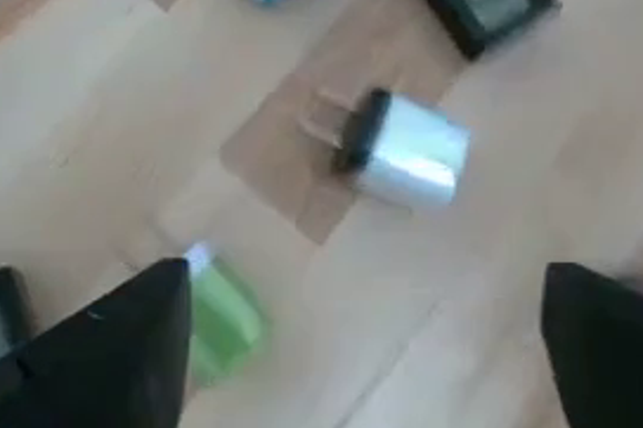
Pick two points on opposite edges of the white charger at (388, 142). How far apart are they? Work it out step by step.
True size ≈ 3.3 cm
Opposite edges: (368, 193), (406, 97)
Size in the image = sqrt((406 - 368)^2 + (193 - 97)^2) = 103 px
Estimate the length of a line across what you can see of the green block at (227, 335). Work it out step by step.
True size ≈ 3.4 cm
Opposite edges: (224, 264), (229, 375)
Size in the image = sqrt((229 - 224)^2 + (375 - 264)^2) = 111 px
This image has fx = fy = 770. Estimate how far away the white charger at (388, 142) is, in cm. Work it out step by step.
Distance from the camera = focal length * true size / size in the image = 770 * 3.3 / 103 = 24.7 cm
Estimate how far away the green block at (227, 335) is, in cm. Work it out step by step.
Distance from the camera = focal length * true size / size in the image = 770 * 3.4 / 111 = 23.6 cm
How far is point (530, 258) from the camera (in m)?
0.264
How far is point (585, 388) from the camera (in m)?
0.093
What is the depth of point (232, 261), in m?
0.247
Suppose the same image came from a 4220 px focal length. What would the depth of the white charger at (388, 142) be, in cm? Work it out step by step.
Distance from the camera = focal length * true size / size in the image = 4220 * 3.3 / 103 = 135.2 cm
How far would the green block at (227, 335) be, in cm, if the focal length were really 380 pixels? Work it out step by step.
Distance from the camera = focal length * true size / size in the image = 380 * 3.4 / 111 = 11.6 cm
